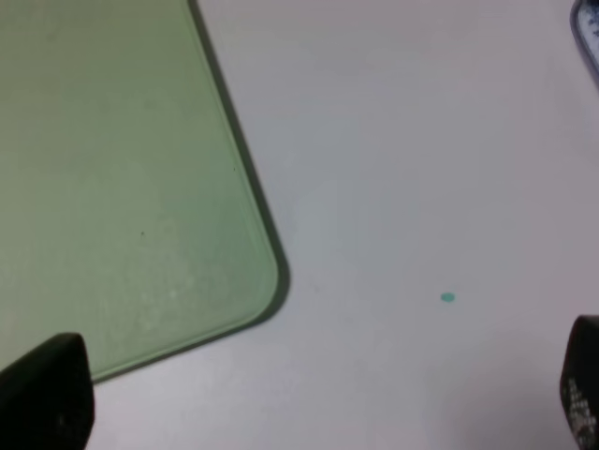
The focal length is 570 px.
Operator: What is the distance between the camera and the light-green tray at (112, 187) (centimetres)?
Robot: 40.8 centimetres
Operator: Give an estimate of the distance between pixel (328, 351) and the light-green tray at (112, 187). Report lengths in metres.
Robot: 0.191 metres
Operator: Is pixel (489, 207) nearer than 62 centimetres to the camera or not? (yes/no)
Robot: Yes
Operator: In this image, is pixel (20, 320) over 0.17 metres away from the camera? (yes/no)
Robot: Yes
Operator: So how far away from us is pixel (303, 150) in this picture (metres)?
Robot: 0.397 metres
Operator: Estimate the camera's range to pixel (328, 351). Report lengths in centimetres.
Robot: 36.6 centimetres
